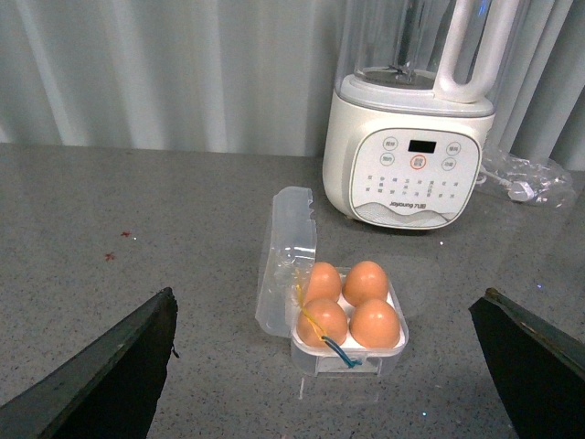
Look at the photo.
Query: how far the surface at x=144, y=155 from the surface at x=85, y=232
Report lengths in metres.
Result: 0.269 metres or so.
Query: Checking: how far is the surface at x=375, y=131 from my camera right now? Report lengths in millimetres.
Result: Around 404 millimetres.
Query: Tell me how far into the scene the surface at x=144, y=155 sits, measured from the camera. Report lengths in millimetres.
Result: 689 millimetres or so.
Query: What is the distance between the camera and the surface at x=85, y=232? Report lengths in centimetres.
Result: Maybe 46.1 centimetres.
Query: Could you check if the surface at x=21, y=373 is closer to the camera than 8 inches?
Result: no
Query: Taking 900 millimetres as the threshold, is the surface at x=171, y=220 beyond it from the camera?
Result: no
